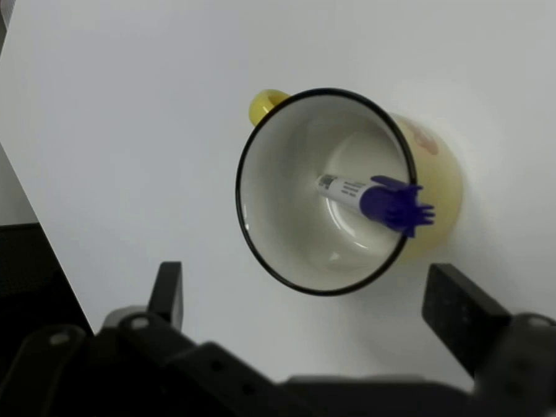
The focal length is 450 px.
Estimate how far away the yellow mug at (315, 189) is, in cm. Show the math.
Physical size ~ 12.1 cm
Endpoints: (237, 175), (457, 216)
Apparent size = sqrt((457 - 237)**2 + (216 - 175)**2) = 224 px
Distance = focal length * physical size / apparent size = 450 * 12.1 / 224 = 24.3 cm
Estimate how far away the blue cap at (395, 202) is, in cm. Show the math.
Physical size ~ 3.0 cm
Endpoints: (367, 189), (431, 219)
Apparent size = sqrt((431 - 367)**2 + (219 - 189)**2) = 71 px
Distance = focal length * physical size / apparent size = 450 * 3.0 / 71 = 19.0 cm
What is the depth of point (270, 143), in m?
0.24
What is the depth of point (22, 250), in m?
0.90
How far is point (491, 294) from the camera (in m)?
0.24
